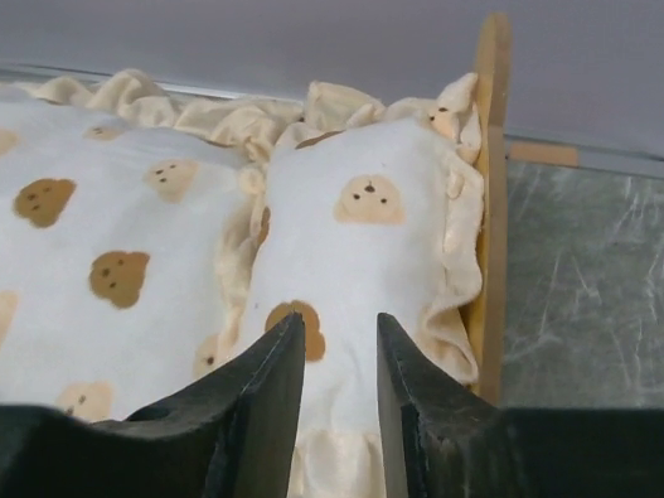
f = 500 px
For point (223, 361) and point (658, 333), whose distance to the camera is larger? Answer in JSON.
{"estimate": "point (658, 333)"}
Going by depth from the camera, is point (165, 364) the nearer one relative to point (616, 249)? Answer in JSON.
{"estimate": true}
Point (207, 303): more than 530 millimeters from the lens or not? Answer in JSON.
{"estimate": false}
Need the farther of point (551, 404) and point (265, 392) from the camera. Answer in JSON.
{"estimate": "point (551, 404)"}
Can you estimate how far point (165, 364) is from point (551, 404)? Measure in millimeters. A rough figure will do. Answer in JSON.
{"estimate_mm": 347}
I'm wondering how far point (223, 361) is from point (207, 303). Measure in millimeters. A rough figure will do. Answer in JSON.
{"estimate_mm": 37}
